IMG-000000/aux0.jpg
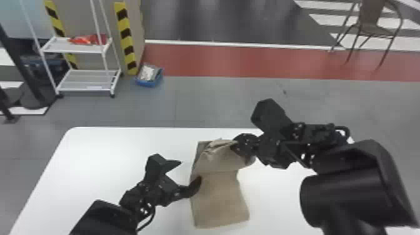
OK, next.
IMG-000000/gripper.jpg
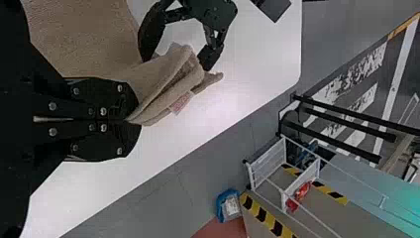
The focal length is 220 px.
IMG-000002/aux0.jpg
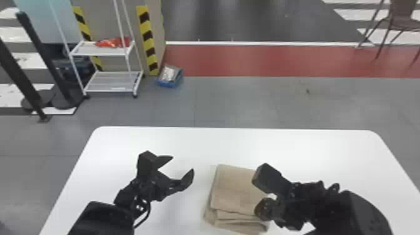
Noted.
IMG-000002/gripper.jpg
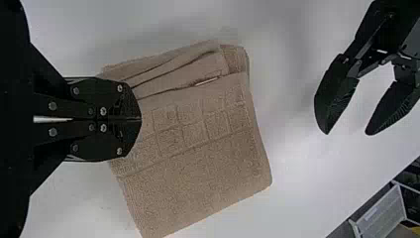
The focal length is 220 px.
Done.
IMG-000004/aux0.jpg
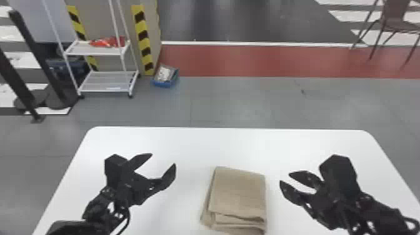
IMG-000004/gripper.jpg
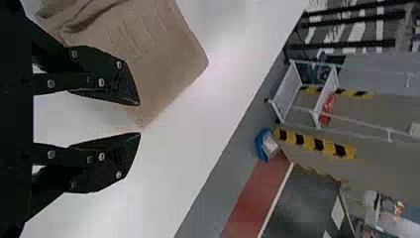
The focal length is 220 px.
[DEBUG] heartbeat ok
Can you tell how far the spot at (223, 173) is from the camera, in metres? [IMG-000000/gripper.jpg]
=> 1.99 m.
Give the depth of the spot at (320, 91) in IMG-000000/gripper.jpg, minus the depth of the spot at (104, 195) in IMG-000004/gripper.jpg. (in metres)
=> 2.21 m.
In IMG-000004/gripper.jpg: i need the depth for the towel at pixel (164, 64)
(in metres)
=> 0.36 m.
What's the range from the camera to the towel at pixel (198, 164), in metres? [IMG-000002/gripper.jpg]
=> 0.26 m.
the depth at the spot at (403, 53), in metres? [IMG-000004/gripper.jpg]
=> 2.17 m.
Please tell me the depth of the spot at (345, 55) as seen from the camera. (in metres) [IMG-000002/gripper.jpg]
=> 0.23 m.
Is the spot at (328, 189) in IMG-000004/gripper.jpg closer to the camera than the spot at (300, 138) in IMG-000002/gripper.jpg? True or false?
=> False.
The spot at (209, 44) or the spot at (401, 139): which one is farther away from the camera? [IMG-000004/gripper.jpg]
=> The spot at (401, 139).
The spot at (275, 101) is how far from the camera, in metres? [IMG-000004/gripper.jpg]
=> 2.14 m.
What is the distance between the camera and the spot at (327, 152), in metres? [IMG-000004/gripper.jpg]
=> 2.01 m.
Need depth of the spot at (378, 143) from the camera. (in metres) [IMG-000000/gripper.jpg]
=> 5.17 m.
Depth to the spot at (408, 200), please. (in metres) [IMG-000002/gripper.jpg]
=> 1.91 m.
